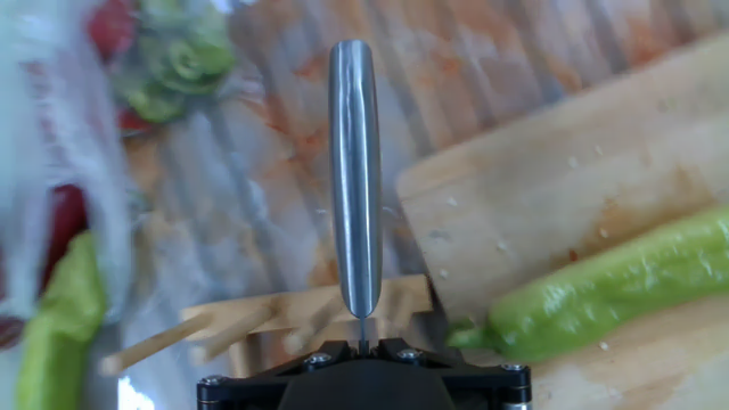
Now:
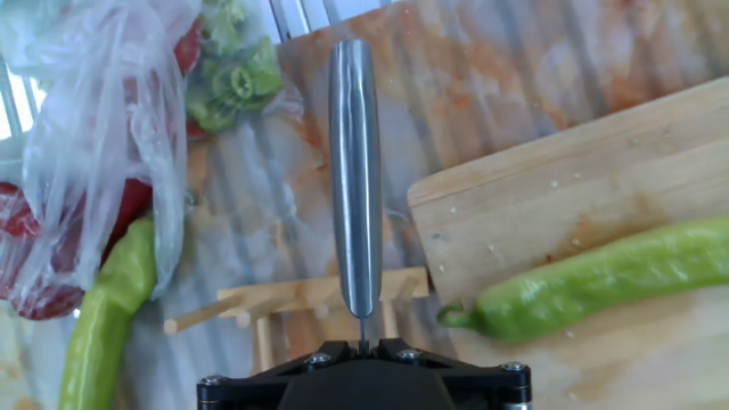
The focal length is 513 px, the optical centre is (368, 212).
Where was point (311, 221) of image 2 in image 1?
[284, 223]
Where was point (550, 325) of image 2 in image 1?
[580, 337]
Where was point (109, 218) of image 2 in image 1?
[39, 234]
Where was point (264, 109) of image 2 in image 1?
[217, 92]
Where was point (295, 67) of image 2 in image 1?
[253, 39]
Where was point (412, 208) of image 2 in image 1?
[404, 202]
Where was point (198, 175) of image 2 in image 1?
[148, 177]
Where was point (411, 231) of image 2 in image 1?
[403, 228]
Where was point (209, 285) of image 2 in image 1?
[174, 303]
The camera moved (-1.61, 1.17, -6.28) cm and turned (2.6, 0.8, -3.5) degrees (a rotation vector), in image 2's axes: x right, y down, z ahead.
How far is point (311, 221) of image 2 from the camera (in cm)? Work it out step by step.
Match in image 1: (284, 223)
Lens distortion: small
With the camera's turn undone = (284, 223) rotated by (-2.6, -0.8, 3.5) degrees = (275, 241)
Disparity in x = 275 - 311 = -36 px
Pixels from centre = 275 - 368 = -93 px
Depth = (focal length * move right - pixels from centre * move ahead) / disparity = (513 * (-1.61) - (-93) * (-6.28)) / (-36) = (-825.93 - 584.04) / (-36) = -1409.97 / (-36) = 39.2 cm
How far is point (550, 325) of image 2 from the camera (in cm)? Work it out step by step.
Match in image 1: (580, 337)
Lens distortion: small
With the camera's turn undone = (580, 337) rotated by (-2.6, -0.8, 3.5) degrees = (566, 374)
Disparity in y = 374 - 325 = 49 px
Pixels from centre = 374 - 212 = 162 px
Depth = (focal length * move down - pixels from centre * move ahead) / disparity = (513 * 1.17 - 162 * (-6.28)) / 49 = (600.21 - (-1017.36)) / 49 = 1617.57 / 49 = 33.0 cm
